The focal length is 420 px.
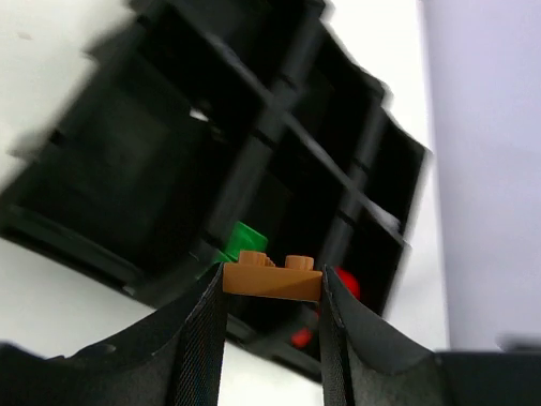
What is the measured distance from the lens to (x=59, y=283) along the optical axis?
0.973ft

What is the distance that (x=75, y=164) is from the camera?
0.304 meters

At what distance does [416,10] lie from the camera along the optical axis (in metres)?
0.683

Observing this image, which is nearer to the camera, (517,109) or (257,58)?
(257,58)

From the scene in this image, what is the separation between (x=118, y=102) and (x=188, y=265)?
13.9 cm

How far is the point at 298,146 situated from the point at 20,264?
22.5 cm

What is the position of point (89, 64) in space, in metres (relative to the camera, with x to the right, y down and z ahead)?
(-0.133, -0.102, 0.318)

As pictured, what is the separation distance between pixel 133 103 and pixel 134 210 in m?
0.084

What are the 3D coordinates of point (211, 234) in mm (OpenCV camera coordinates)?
(-40, 22, 291)

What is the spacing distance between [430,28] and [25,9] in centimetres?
63.4

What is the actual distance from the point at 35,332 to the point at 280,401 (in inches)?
10.28

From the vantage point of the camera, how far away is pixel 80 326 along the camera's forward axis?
0.305 metres

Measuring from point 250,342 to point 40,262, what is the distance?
0.586ft

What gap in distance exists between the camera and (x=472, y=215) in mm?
710

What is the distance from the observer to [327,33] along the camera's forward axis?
0.449m

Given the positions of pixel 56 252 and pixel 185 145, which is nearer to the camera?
pixel 56 252

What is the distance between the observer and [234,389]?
397mm

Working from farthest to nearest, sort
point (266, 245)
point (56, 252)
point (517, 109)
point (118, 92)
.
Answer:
point (517, 109) → point (266, 245) → point (118, 92) → point (56, 252)

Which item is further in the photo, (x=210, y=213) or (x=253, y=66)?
(x=253, y=66)

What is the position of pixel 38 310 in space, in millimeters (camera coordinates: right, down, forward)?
(-158, 73, 287)

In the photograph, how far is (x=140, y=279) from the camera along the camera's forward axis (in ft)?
0.961

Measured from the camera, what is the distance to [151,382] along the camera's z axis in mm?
65

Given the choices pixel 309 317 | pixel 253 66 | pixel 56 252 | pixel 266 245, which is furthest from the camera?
pixel 266 245
